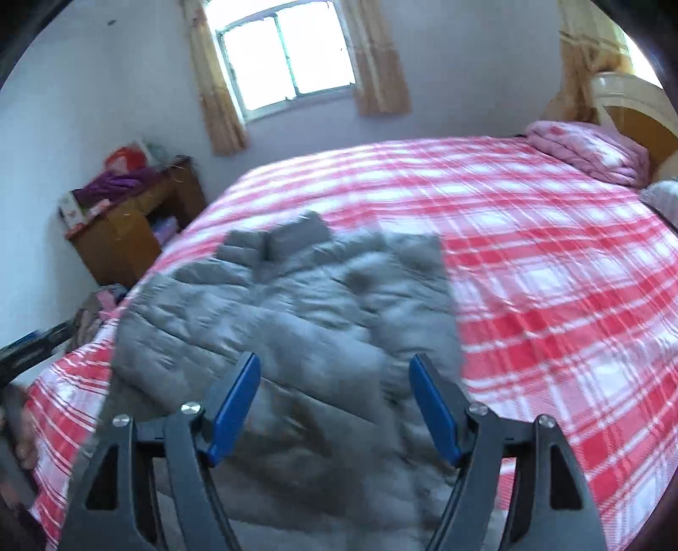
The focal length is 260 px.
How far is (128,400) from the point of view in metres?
0.217

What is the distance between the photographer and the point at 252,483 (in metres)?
0.156

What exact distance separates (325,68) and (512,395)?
7.552 ft

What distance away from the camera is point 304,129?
180.1 cm

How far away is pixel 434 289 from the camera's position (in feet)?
0.834

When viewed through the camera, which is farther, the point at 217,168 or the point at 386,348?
the point at 217,168

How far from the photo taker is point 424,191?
52.4 cm

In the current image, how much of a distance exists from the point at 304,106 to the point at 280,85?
0.314 meters

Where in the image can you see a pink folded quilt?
[588,148]

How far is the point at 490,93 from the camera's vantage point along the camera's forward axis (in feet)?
4.428

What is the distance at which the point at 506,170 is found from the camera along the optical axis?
0.572 m

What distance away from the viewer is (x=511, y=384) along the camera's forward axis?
7.28 inches

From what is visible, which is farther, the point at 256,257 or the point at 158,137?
the point at 158,137

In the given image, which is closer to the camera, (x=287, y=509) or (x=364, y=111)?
(x=287, y=509)

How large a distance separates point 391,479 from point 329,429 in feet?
0.197

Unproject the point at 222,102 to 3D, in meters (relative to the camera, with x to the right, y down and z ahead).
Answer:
(-0.864, -1.498, 1.546)

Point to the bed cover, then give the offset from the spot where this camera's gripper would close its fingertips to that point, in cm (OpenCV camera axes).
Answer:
[550, 262], offset (32.0, -7.8, 15.0)

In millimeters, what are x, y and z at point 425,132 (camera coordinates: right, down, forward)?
(751, -1253, 1698)

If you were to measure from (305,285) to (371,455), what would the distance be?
0.694 feet
